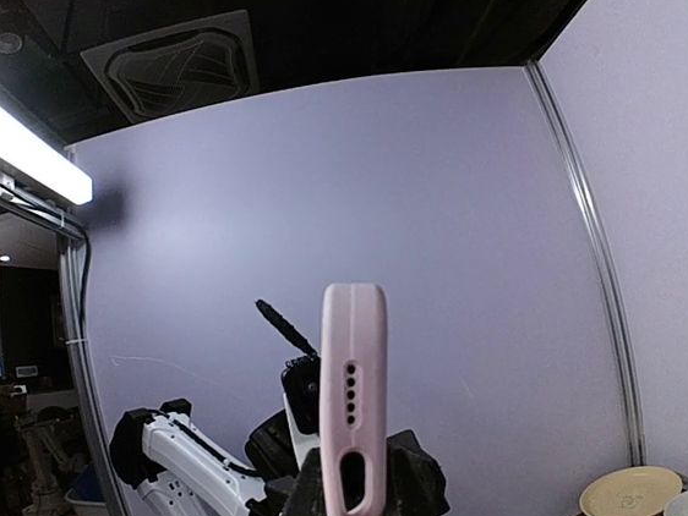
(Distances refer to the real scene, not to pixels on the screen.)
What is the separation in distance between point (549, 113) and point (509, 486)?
766mm

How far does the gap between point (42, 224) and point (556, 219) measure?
938 millimetres

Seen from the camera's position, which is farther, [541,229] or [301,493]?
[541,229]

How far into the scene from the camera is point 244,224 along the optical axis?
2.292 ft

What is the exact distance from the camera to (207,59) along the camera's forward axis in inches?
83.30

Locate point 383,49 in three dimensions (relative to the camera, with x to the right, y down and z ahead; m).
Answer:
(0.267, -1.433, 2.605)

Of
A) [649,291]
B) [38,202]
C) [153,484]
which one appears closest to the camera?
[153,484]

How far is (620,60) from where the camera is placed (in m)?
0.564

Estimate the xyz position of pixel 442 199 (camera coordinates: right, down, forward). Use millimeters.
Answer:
(179, -105, 738)

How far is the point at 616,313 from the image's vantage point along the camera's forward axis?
2.341ft

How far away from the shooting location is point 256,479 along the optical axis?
38.8cm

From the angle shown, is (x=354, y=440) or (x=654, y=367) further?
(x=654, y=367)

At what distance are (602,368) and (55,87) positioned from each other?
3.048 metres

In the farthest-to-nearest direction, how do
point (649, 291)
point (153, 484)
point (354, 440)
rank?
1. point (649, 291)
2. point (153, 484)
3. point (354, 440)

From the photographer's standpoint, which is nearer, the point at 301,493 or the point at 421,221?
the point at 301,493

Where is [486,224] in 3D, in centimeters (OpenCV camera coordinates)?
(26.3, -6.2, 73.7)

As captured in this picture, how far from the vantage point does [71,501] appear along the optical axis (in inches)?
27.96

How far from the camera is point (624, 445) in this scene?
684mm

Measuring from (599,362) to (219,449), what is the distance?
71.4 centimetres

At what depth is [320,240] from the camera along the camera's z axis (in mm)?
705

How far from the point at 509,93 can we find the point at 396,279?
48.2cm

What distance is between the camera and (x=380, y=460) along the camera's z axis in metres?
0.066

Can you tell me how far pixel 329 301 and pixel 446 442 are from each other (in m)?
0.686
